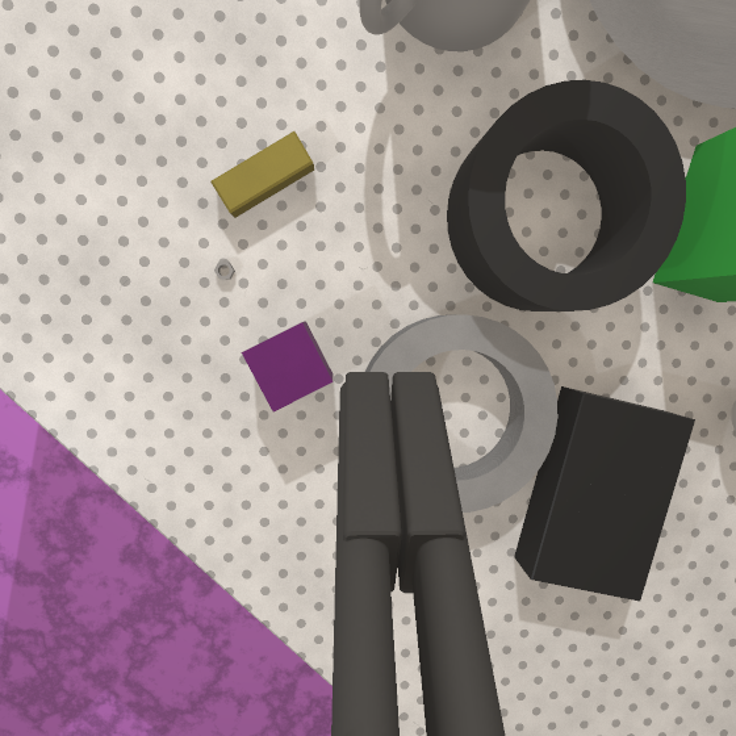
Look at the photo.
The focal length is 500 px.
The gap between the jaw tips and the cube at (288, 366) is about 144 mm.
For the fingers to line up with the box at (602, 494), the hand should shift 133 mm to the right.
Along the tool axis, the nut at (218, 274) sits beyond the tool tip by 163 mm.
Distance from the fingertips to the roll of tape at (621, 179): 229 mm.
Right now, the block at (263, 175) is 193 mm from the gripper tips.
